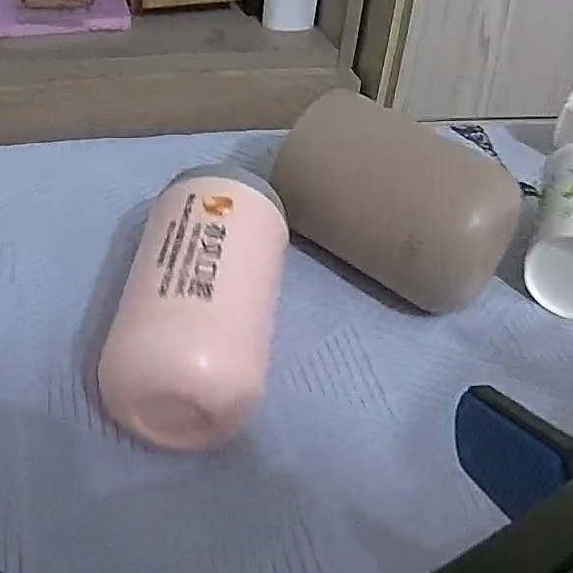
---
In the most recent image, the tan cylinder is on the right.
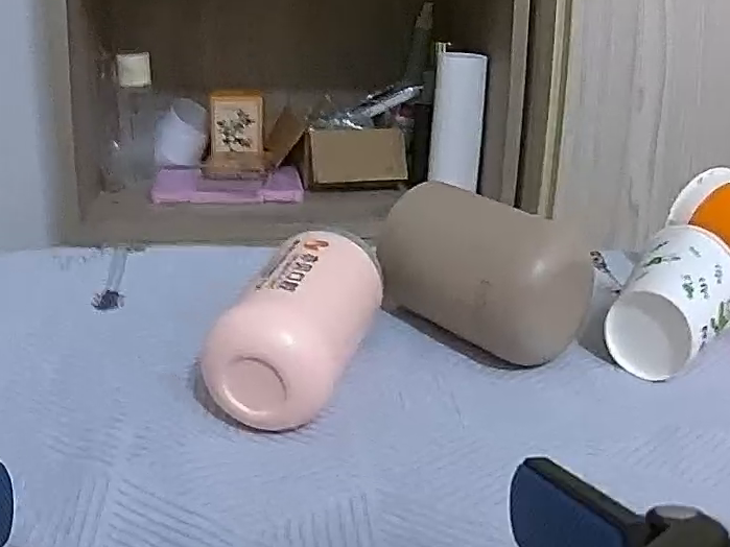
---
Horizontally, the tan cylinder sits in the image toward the right.
